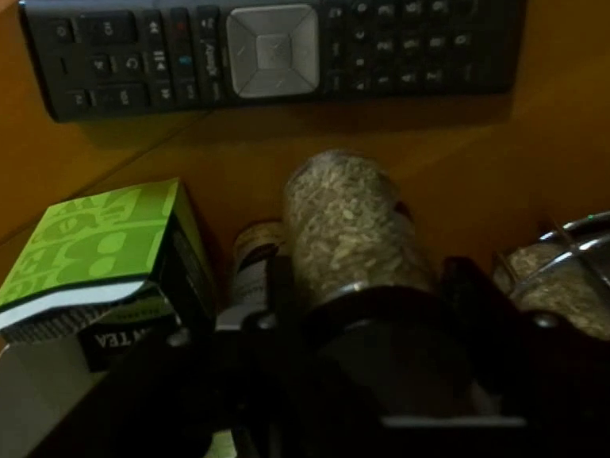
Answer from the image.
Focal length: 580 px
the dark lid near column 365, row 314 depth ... 137 mm
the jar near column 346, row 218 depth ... 172 mm
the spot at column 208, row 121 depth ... 262 mm
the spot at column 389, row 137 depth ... 271 mm
